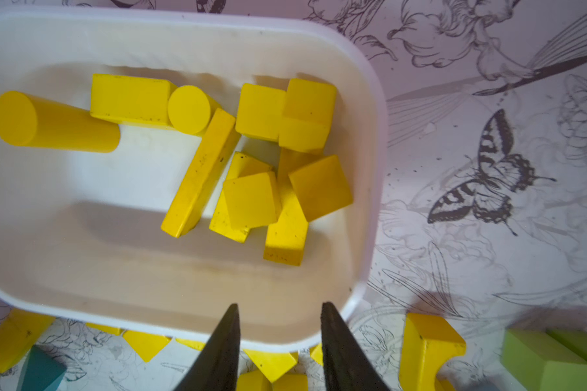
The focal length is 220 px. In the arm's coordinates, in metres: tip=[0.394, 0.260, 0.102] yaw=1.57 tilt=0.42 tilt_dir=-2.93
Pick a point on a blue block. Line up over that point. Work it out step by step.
Blue block: at (43, 372)
Where the gripper would land: (290, 257)
Gap right in the picture: about -0.229 m
Gap up in the picture: about -0.113 m
Picture right, in the arm's axes = (cos(yaw), sin(yaw)) = (cos(1.57), sin(1.57)) = (0.001, 1.000)
Picture up, in the arm's axes = (-sin(yaw), cos(yaw)) = (-1.000, 0.001)
Move = gap right * picture right + gap up * picture up = -0.229 * (0.001, 1.000) + (-0.113) * (-1.000, 0.001) = (0.113, -0.229) m
New position = tip + move = (0.394, 0.260) + (0.113, -0.229) = (0.507, 0.031) m
Length of the move = sqrt(0.113^2 + (-0.229)^2) = 0.255 m
Lined up before moving (within 0.02 m)? 0.255 >= 0.02, so no
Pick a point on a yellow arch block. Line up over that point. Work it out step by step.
Yellow arch block: at (432, 342)
Where the gripper would land: (290, 257)
Gap right in the picture: about 0.100 m
Gap up in the picture: about -0.051 m
Picture right, in the arm's axes = (cos(yaw), sin(yaw)) = (cos(1.57), sin(1.57)) = (0.001, 1.000)
Picture up, in the arm's axes = (-sin(yaw), cos(yaw)) = (-1.000, 0.001)
Move = gap right * picture right + gap up * picture up = 0.100 * (0.001, 1.000) + (-0.051) * (-1.000, 0.001) = (0.051, 0.100) m
New position = tip + move = (0.394, 0.260) + (0.051, 0.100) = (0.445, 0.360) m
Length of the move = sqrt(0.051^2 + 0.100^2) = 0.112 m
Lined up before moving (within 0.02 m)? 0.112 >= 0.02, so no
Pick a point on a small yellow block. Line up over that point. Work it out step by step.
Small yellow block: at (219, 141)
Where the gripper would land: (290, 257)
Gap right in the picture: about -0.048 m
Gap up in the picture: about 0.079 m
Picture right, in the arm's axes = (cos(yaw), sin(yaw)) = (cos(1.57), sin(1.57)) = (0.001, 1.000)
Picture up, in the arm's axes = (-sin(yaw), cos(yaw)) = (-1.000, 0.001)
Move = gap right * picture right + gap up * picture up = -0.048 * (0.001, 1.000) + 0.079 * (-1.000, 0.001) = (-0.079, -0.048) m
New position = tip + move = (0.394, 0.260) + (-0.079, -0.048) = (0.315, 0.212) m
Length of the move = sqrt((-0.079)^2 + (-0.048)^2) = 0.092 m
Lined up before moving (within 0.02 m)? 0.092 >= 0.02, so no
